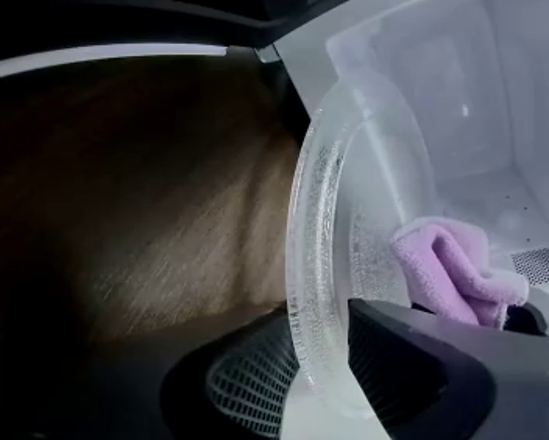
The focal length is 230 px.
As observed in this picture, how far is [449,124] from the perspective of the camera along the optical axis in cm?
29.6

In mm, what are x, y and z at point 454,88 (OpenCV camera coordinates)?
(271, -200, 258)

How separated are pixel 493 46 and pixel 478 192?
22.9cm

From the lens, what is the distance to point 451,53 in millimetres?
229

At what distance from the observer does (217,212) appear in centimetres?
10.9

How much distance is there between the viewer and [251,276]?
0.121m

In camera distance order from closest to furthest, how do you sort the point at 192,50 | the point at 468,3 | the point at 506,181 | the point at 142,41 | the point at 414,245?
the point at 142,41 → the point at 192,50 → the point at 414,245 → the point at 468,3 → the point at 506,181

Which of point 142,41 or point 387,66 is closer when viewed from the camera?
point 142,41

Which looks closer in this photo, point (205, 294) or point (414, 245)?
point (205, 294)

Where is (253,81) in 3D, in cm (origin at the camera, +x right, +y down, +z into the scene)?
(-1.6, -8.6, 13.5)

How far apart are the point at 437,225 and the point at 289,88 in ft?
0.500

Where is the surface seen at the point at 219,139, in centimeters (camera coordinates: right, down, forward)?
(-2.8, -3.9, 11.3)

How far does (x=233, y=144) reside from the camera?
0.394 feet

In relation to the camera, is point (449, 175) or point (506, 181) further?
point (449, 175)

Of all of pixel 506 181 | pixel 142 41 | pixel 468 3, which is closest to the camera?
pixel 142 41

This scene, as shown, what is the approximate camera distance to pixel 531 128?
195mm

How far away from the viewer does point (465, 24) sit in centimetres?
18.8

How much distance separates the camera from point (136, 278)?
0.079m

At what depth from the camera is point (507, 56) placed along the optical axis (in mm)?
172

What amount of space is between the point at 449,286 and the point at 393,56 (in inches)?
13.34

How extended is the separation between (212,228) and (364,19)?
0.431 ft

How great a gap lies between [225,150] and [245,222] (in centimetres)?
3.7

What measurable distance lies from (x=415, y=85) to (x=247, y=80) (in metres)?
0.312
